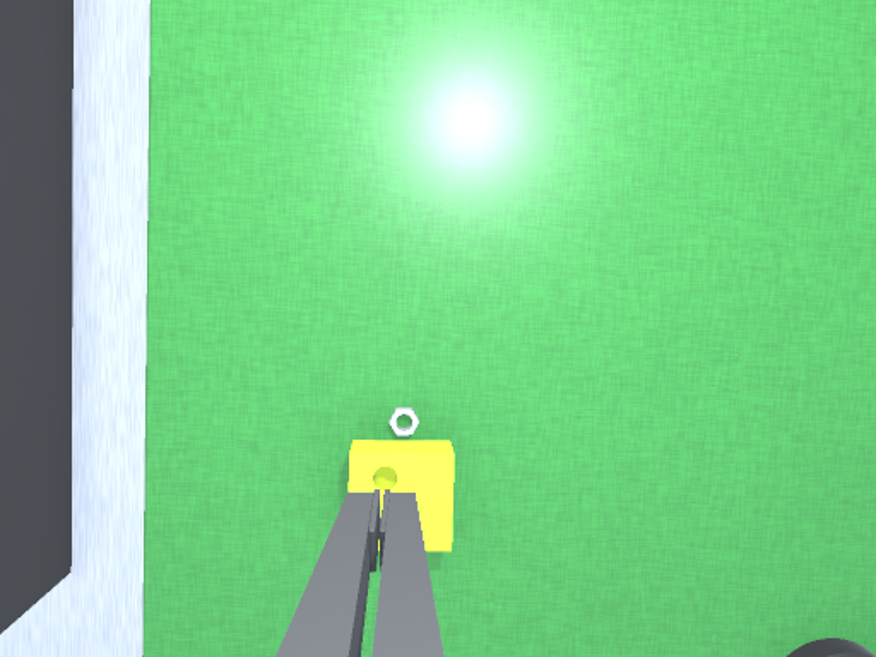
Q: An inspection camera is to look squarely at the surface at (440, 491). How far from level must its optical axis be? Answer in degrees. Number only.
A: 90
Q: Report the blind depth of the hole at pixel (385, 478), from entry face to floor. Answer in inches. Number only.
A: 0.7
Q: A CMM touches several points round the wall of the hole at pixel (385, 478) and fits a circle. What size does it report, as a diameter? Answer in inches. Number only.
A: 0.6
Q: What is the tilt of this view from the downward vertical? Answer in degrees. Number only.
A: 5
